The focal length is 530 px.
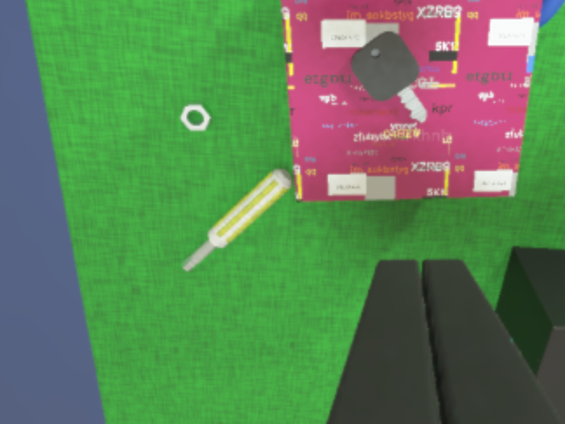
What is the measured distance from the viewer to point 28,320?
146.9cm

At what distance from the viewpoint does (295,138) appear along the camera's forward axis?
10.34 inches

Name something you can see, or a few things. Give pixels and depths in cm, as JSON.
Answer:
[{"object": "box", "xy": [454, 82], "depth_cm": 24.0}, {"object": "nut", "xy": [203, 110], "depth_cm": 34.6}, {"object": "key", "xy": [389, 72], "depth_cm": 23.8}, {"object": "screwdriver", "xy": [243, 215], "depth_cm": 37.3}]

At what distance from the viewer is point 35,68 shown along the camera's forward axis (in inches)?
44.53

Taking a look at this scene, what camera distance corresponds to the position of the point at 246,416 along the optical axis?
0.499 meters

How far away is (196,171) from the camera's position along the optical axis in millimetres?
378

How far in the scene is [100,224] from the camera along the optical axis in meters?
0.407

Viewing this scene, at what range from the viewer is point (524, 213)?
1.213 ft

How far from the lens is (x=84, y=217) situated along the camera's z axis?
40.5 centimetres
